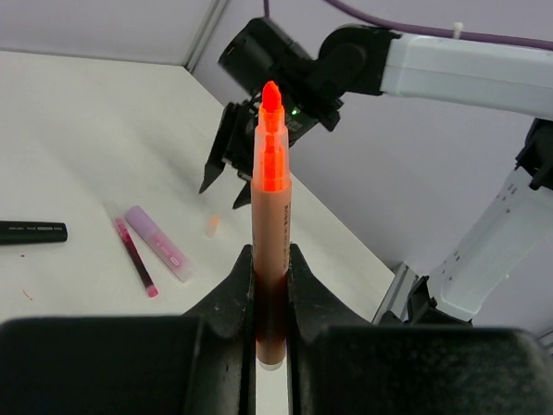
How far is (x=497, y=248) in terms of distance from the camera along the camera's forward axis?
1.356 ft

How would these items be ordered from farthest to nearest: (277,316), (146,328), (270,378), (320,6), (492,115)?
1. (320,6)
2. (492,115)
3. (270,378)
4. (277,316)
5. (146,328)

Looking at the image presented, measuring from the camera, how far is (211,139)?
0.73 m

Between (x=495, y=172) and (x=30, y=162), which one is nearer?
(x=30, y=162)

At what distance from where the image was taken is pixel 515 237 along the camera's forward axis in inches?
15.83

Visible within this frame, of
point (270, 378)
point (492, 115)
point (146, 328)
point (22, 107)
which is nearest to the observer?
point (146, 328)

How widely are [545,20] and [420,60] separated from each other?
0.45 m

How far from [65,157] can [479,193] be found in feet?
2.38

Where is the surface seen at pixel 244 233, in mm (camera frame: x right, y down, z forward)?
(-52, 42, 582)

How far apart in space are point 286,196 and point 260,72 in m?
0.30

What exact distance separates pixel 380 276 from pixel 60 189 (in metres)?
0.58

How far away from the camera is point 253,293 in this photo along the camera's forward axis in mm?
106

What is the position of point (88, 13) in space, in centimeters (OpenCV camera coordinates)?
(-34.3, -35.4, 65.3)

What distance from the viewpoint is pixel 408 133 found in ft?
2.47

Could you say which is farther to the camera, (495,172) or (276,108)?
(495,172)

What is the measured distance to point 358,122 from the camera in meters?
0.80

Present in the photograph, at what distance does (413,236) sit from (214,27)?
0.70 metres

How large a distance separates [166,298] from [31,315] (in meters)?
0.13

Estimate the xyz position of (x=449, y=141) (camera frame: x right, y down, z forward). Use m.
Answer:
(0.344, -0.132, 0.718)

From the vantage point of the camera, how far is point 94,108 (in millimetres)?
589

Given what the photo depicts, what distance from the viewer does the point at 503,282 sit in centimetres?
73.3

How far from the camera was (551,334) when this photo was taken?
714mm

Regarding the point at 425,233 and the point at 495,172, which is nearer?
the point at 495,172
